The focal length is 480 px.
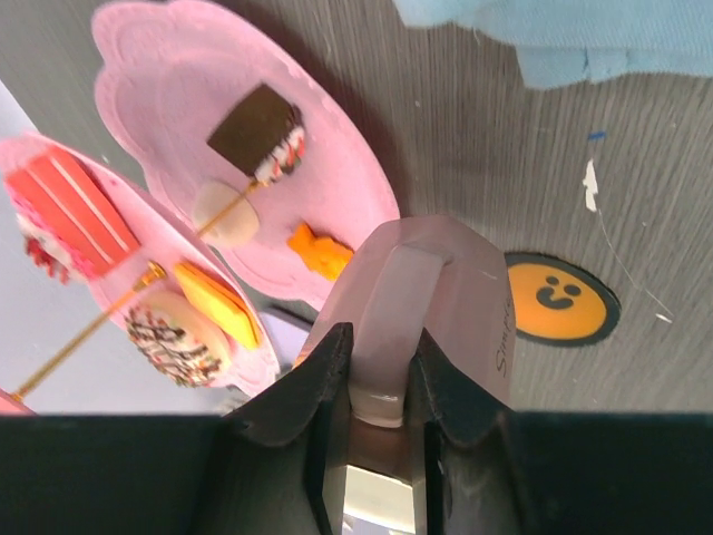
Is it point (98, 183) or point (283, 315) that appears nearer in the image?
point (98, 183)

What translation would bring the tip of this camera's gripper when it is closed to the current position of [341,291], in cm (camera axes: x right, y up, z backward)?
(-1.2, 1.2, -2.0)

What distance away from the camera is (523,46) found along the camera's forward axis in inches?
6.06

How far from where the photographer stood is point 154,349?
1.004ft

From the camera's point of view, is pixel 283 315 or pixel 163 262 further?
pixel 283 315

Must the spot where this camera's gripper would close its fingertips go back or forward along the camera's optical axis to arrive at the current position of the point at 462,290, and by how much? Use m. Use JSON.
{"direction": "forward", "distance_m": 0.019}

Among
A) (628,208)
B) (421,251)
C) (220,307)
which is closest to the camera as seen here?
(421,251)

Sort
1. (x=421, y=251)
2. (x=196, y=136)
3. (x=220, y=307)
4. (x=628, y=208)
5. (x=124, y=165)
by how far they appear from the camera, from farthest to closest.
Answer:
(x=124, y=165) > (x=196, y=136) > (x=220, y=307) > (x=628, y=208) > (x=421, y=251)

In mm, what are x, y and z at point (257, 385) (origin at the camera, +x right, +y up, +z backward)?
(-63, -76, -315)

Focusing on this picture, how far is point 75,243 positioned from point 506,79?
0.738 ft

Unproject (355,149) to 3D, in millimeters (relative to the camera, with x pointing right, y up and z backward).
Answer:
(0, 66, -275)

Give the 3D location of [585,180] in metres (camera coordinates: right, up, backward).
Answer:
(0.106, 0.040, -0.216)

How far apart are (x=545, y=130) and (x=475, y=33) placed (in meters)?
0.052

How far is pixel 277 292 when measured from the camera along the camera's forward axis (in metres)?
0.446

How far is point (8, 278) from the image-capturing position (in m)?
0.581

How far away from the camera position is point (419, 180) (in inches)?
10.83

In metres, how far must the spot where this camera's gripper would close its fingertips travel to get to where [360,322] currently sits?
0.006

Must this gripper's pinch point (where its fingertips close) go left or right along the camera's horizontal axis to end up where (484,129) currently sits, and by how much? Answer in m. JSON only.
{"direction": "right", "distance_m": 0.054}

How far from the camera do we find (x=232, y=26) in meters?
0.245

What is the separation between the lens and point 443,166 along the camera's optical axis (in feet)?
0.849

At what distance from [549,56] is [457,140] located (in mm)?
87

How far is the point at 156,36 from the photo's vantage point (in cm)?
29.5

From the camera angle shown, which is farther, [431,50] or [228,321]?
[228,321]

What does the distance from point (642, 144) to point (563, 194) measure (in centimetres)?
4.5

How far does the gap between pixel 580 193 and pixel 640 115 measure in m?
0.047

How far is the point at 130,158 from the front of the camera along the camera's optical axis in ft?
1.513

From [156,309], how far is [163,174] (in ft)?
0.538
